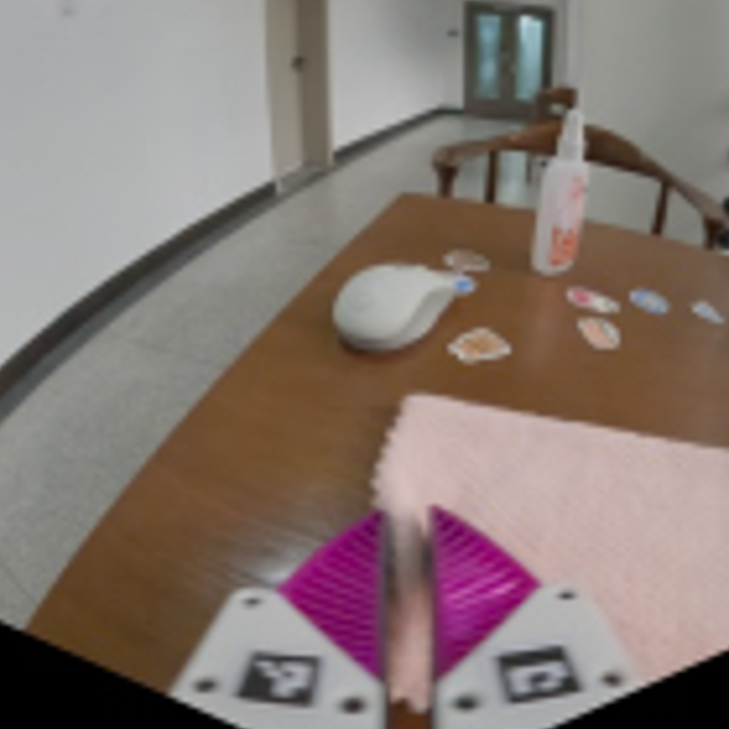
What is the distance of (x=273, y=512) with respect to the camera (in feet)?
0.69

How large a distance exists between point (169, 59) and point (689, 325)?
2.39 meters

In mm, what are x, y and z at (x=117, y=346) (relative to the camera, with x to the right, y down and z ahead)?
(-975, -58, 1603)

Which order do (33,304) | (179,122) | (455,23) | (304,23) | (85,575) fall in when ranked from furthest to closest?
(455,23), (304,23), (179,122), (33,304), (85,575)

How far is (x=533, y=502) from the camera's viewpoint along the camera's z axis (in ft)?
0.60

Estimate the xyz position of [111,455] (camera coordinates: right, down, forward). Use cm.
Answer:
(-73.3, 27.1, 115.4)

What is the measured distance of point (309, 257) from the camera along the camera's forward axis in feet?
7.04

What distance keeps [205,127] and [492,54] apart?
549.8cm

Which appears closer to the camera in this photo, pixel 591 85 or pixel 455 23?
pixel 591 85

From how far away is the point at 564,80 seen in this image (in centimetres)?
525.4

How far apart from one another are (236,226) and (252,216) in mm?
196

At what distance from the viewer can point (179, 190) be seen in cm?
210.6

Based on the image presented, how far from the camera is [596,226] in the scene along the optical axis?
497 millimetres

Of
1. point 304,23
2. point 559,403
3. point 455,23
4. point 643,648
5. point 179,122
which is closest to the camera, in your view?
point 643,648

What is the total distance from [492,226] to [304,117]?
3482 millimetres

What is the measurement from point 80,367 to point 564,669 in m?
1.83

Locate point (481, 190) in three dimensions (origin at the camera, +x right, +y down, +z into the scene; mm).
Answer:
(875, -1316, 3190)

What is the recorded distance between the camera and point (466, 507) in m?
0.18

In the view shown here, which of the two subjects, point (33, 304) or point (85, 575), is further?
point (33, 304)

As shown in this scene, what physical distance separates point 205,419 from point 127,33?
2129mm

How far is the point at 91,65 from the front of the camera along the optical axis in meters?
1.31

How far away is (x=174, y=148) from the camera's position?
1.98 meters
